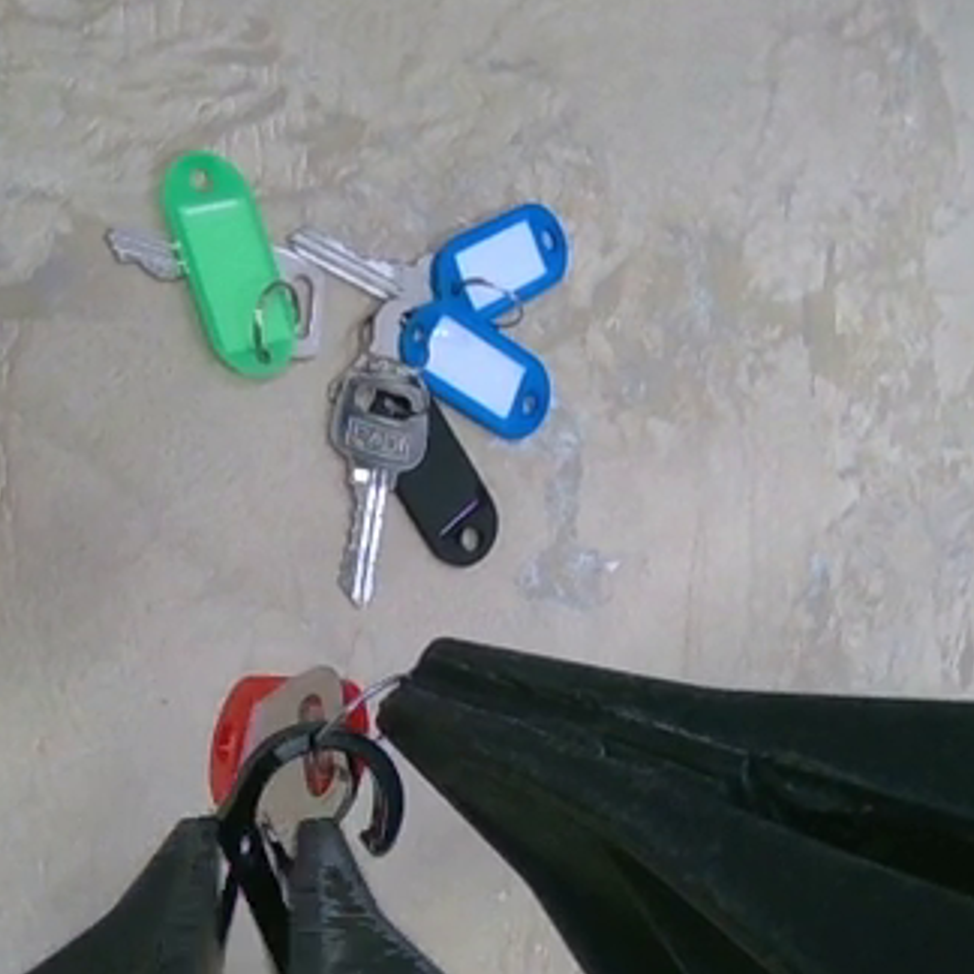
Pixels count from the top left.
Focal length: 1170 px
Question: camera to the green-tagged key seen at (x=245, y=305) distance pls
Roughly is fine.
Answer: It's 25 centimetres away.

